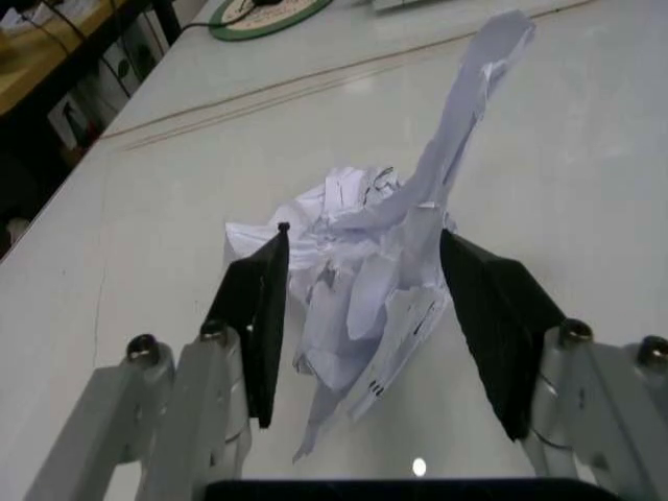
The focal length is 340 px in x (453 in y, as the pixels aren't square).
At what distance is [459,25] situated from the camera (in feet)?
1.040

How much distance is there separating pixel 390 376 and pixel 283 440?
52 millimetres

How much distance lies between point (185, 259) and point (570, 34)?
32.1cm

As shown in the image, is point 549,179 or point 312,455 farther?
point 549,179

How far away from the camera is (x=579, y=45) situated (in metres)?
0.256

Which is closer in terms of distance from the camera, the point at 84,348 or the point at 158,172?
the point at 84,348

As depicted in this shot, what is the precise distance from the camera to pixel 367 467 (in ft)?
0.441

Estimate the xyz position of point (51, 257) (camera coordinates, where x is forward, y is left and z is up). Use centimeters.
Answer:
(27.0, 22.7, -0.3)

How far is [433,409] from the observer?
140 mm

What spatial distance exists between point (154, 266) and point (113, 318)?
3.5 centimetres

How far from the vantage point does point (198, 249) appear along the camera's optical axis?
23.1cm

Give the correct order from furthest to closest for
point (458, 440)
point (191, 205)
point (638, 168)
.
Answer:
point (191, 205) > point (638, 168) > point (458, 440)

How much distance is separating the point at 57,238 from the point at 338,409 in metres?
0.282

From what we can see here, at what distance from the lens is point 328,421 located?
0.458 ft

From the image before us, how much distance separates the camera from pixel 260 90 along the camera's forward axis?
342 mm

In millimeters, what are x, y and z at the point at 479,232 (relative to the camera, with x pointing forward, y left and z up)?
(184, -81, 8)

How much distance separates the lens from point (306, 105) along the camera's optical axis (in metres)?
0.302

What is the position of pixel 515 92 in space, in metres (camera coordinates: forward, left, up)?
(0.243, -0.133, 0.087)

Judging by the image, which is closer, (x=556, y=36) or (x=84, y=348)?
(x=84, y=348)

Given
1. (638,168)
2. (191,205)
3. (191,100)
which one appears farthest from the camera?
(191,100)

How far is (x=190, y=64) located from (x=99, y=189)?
0.610 ft

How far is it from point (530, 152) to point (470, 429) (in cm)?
14.1

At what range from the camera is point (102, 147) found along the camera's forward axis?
0.360m
